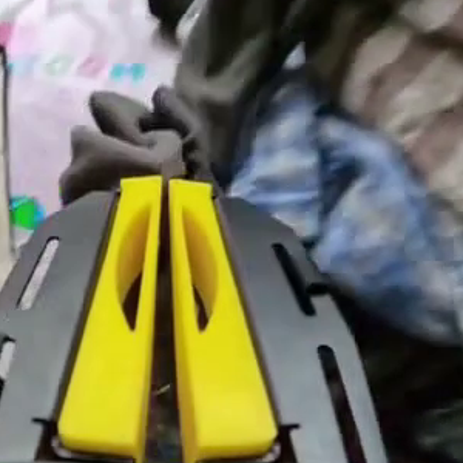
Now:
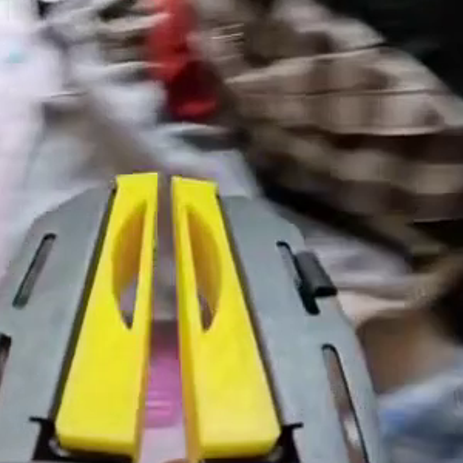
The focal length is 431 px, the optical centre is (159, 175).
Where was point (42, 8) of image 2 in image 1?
out of view
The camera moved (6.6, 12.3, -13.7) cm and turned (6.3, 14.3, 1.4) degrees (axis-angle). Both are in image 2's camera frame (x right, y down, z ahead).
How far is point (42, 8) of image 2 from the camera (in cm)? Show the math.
Same point in image 1: out of view, so can't triangulate
Estimated depth ≈ 82.5 cm
